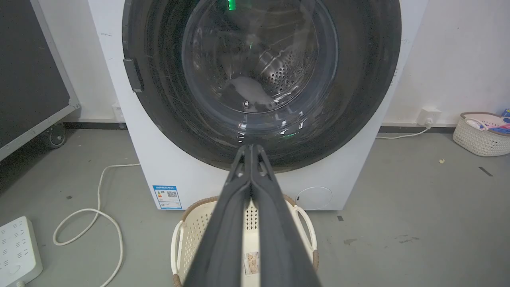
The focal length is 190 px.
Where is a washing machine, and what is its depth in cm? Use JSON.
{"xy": [271, 73], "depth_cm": 44.2}
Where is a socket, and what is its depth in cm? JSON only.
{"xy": [429, 113], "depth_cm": 103.5}
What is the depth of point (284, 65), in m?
0.431
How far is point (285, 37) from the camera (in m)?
0.395
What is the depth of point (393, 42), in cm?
32.0
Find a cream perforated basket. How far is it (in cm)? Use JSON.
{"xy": [190, 228], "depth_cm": 49.8}
